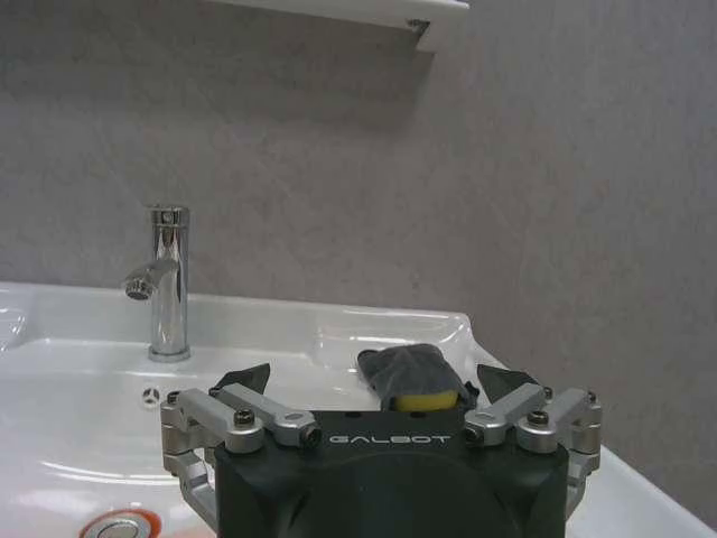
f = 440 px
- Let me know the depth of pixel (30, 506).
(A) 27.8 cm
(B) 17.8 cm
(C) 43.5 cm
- (C)
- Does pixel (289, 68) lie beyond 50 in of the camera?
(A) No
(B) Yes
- (A)
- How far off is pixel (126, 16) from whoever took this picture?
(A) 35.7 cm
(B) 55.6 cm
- (B)
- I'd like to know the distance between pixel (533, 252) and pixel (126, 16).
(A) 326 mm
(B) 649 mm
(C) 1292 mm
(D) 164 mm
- (B)
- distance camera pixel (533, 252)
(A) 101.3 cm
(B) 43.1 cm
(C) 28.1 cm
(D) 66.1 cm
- (D)
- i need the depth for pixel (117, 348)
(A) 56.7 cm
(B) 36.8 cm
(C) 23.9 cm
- (A)
